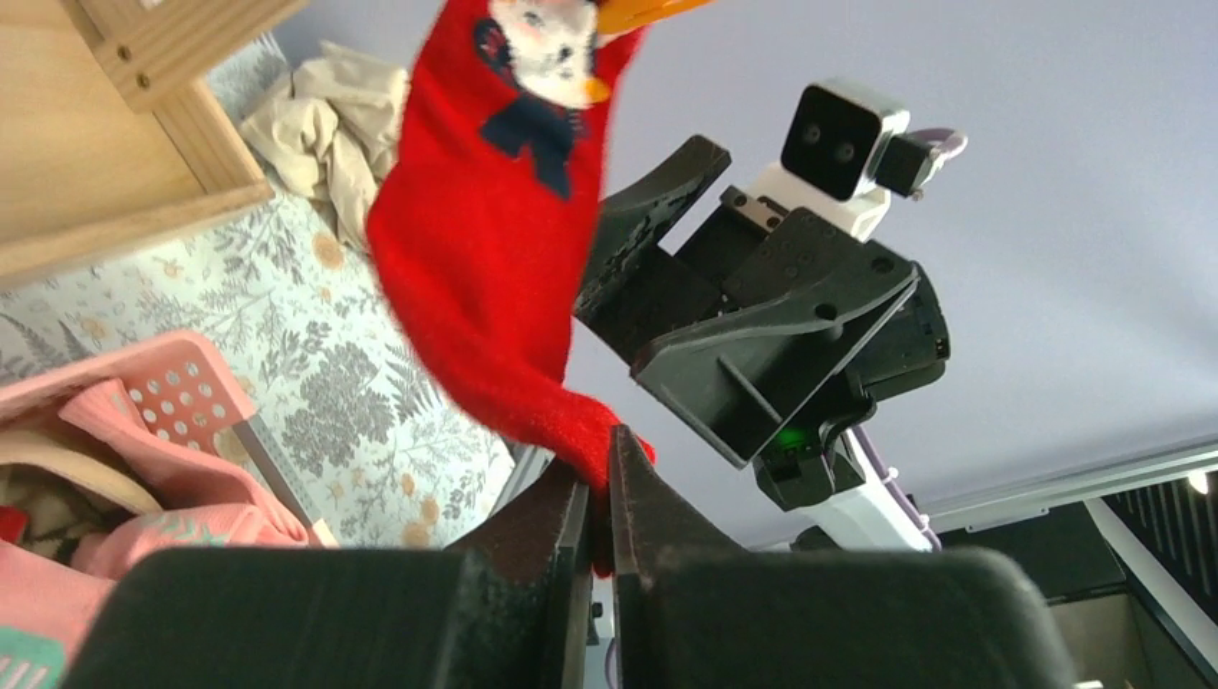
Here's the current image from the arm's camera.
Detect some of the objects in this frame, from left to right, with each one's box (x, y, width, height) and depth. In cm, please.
- pink cloth: [0, 380, 310, 309], 27.7 cm
- wooden box: [0, 0, 306, 289], 44.5 cm
- pink plastic basket: [0, 330, 335, 215], 37.6 cm
- beige cloth: [240, 42, 168, 211], 59.2 cm

